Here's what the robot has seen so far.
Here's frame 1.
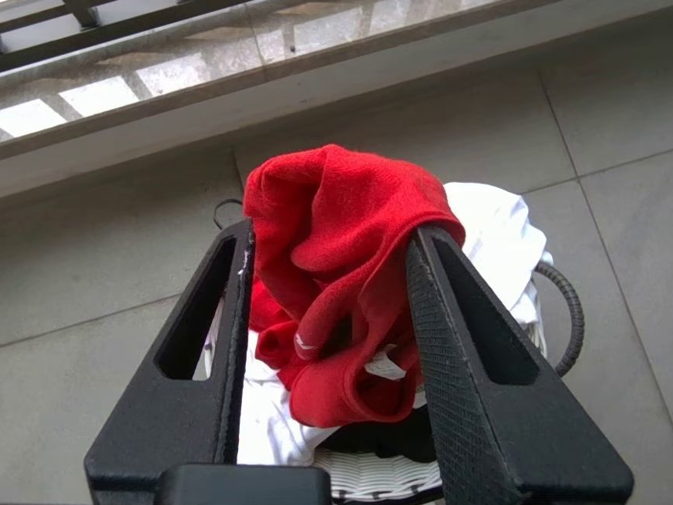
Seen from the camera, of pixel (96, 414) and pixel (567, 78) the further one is pixel (567, 78).
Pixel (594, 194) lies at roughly 103.6 cm from the camera.
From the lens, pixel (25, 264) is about 92.8 cm away.
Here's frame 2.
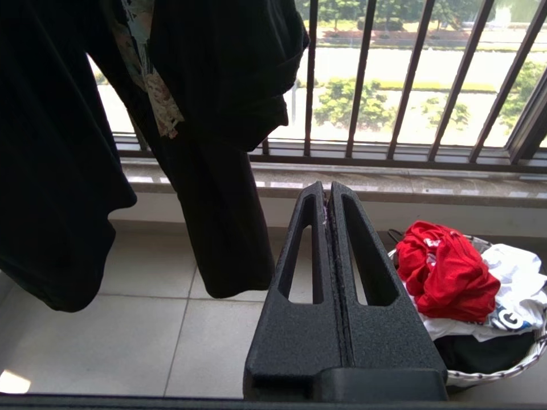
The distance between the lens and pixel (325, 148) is 124.7 cm.
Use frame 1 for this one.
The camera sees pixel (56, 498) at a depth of 88.9 cm.
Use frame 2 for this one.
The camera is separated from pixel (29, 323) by 111.0 cm.
